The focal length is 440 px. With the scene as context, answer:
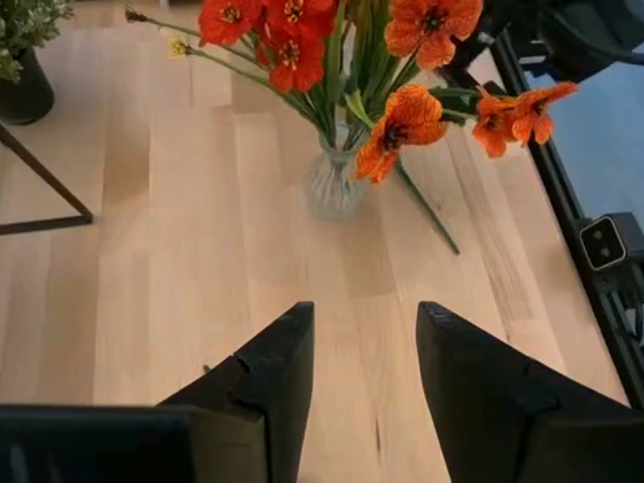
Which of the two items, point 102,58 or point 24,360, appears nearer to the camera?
point 24,360

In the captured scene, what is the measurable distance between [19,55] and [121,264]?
0.224 m

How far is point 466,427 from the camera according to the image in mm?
76

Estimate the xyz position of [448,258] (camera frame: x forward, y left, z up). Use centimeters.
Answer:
(44.4, -12.9, -1.7)

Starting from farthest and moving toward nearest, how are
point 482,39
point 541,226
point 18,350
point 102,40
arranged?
point 102,40 > point 541,226 > point 18,350 > point 482,39

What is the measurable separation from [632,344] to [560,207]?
0.153 metres

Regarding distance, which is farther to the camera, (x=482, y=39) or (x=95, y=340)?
(x=95, y=340)

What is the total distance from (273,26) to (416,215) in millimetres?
288

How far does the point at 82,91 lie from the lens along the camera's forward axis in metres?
0.501

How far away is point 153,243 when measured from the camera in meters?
0.430

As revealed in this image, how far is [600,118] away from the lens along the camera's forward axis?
170.0cm

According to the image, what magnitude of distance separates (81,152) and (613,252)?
0.553m

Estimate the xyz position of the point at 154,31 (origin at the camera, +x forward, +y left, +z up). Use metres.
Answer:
(0.547, 0.212, 0.267)

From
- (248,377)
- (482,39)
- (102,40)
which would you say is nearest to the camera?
(248,377)

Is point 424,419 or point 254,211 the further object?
point 254,211

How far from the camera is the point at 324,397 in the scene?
15.03 inches

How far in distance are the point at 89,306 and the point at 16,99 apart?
0.234 meters

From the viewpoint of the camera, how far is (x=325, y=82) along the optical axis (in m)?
0.267

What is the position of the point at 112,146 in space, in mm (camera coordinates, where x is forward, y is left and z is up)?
(473, 232, 104)

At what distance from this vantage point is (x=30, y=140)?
1.542 ft

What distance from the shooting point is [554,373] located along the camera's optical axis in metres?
0.069

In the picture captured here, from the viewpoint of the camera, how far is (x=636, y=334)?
424mm

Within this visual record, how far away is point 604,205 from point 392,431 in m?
1.507
